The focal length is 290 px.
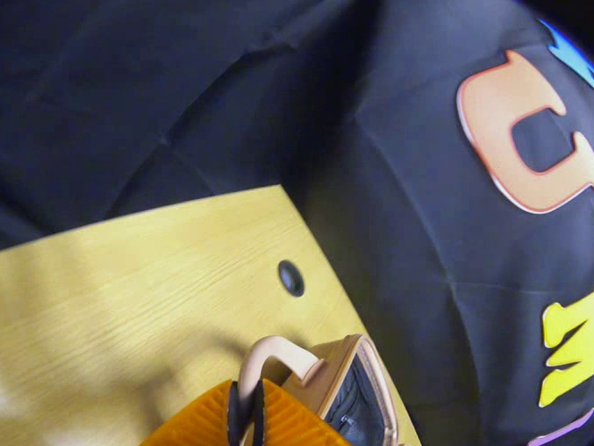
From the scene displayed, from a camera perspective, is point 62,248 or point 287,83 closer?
point 62,248

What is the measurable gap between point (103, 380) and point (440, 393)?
0.592 m

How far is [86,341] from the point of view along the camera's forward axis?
11.5 cm

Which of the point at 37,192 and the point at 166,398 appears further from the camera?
the point at 37,192

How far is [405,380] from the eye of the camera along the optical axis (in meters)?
0.451

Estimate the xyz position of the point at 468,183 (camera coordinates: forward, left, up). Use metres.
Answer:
(0.365, -0.256, 0.075)

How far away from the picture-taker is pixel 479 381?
38.5 cm

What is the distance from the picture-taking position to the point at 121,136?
1.274 ft

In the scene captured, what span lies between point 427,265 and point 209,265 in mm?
329

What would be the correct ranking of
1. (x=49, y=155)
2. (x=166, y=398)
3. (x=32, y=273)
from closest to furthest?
(x=32, y=273) < (x=166, y=398) < (x=49, y=155)

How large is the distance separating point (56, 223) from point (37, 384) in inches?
21.32

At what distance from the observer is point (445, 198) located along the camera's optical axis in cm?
38.0

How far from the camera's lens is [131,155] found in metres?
0.426

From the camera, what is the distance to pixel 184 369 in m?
0.157

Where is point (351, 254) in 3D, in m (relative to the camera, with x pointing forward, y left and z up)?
(0.448, -0.088, -0.055)

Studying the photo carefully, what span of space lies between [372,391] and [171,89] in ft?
1.718

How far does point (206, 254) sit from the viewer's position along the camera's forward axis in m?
0.245

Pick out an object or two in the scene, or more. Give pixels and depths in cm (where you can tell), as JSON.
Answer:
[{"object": "pale wood-grain counter", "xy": [58, 315], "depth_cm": 11.0}, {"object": "small beige soft-sided suitcase", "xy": [357, 386]}]
